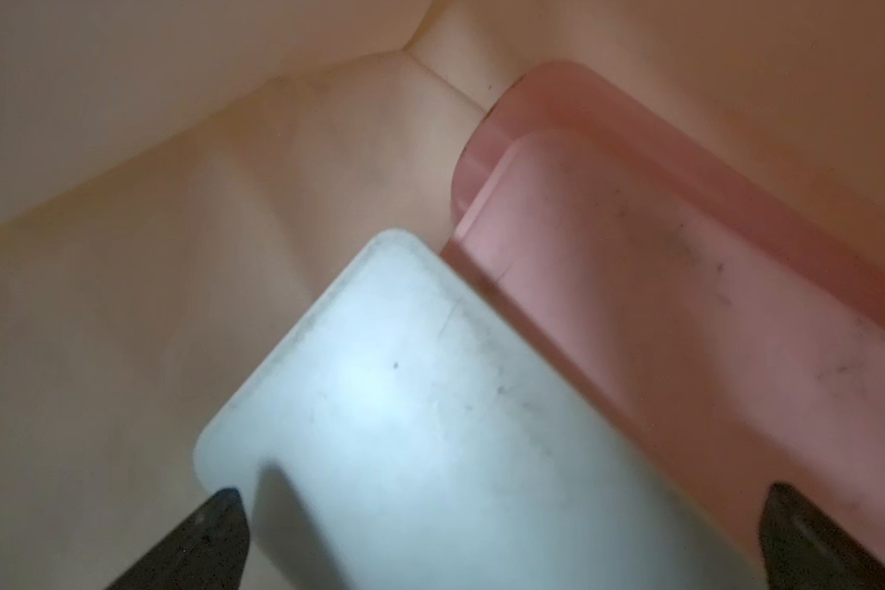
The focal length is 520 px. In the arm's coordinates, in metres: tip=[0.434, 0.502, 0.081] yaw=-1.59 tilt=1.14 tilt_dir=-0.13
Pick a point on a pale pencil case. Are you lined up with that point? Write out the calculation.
Pale pencil case: pixel (470, 455)
Where the gripper would land if lowered straight down: (483, 538)
Error right in the picture ≈ -0.004 m
Error up in the picture ≈ 0.013 m
Picture right, in the arm's axes = (cos(yaw), sin(yaw)) = (cos(-1.59), sin(-1.59)) = (-0.019, -1.000)
Picture up, in the arm's axes = (-sin(yaw), cos(yaw)) = (1.000, -0.019)
Move = error right * picture right + error up * picture up = -0.004 * (-0.019, -1.000) + 0.013 * (1.000, -0.019) = (0.013, 0.004) m
Goal = tip + move = (0.434, 0.502) + (0.013, 0.004) = (0.447, 0.506) m
Distance to move = sqrt(0.013^2 + 0.004^2) = 0.014 m
Lined up (within 0.02 m)? 0.014 < 0.02, so yes
